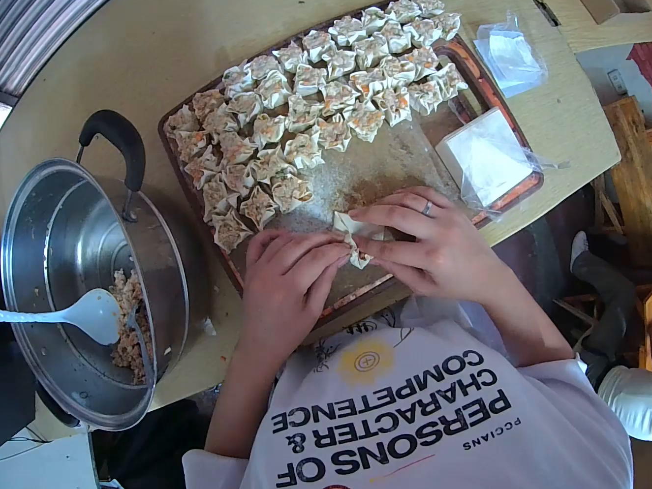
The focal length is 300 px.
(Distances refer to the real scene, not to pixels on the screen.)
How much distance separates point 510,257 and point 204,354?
4.740 ft

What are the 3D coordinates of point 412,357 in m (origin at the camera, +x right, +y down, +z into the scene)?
(0.073, 0.098, 0.241)

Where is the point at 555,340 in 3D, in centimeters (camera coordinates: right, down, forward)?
(27.8, 12.1, 27.8)

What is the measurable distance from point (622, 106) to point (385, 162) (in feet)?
4.823

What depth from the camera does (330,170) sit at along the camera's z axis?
300 millimetres

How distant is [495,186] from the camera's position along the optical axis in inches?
10.42

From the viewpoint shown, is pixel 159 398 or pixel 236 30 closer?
pixel 236 30

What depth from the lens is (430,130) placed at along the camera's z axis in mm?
294

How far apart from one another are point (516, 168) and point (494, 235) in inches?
3.42

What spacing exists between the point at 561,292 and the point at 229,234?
1.746 meters

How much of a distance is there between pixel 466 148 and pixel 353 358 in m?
0.229

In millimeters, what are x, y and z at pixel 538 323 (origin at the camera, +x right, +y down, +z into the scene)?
(241, 92, 274)

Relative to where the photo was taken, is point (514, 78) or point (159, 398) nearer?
point (514, 78)

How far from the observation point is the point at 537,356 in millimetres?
283

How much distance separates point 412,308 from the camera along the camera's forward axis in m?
0.337

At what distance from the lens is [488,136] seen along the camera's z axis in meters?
0.259

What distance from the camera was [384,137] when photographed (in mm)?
296

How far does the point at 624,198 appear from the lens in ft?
3.057

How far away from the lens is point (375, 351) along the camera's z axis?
26.2 centimetres

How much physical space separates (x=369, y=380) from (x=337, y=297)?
3.84 inches
